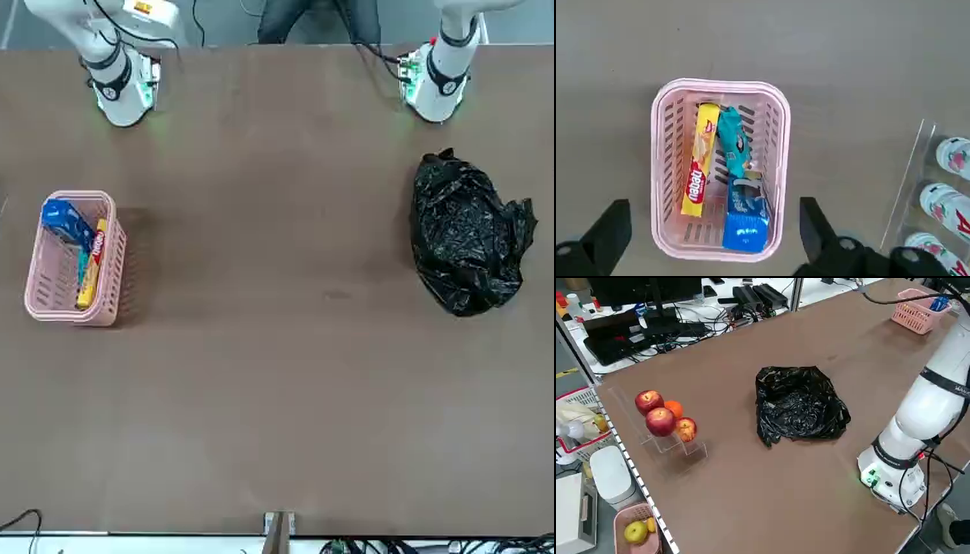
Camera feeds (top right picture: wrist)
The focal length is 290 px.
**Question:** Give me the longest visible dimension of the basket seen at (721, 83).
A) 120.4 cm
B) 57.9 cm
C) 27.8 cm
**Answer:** C) 27.8 cm

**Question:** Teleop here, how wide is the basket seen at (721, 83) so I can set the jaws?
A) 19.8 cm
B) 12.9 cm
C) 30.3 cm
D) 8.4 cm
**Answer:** A) 19.8 cm

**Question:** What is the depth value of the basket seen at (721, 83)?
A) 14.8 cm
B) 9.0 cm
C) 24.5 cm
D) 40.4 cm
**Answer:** D) 40.4 cm

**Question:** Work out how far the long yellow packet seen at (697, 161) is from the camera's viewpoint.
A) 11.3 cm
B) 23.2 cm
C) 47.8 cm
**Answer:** C) 47.8 cm

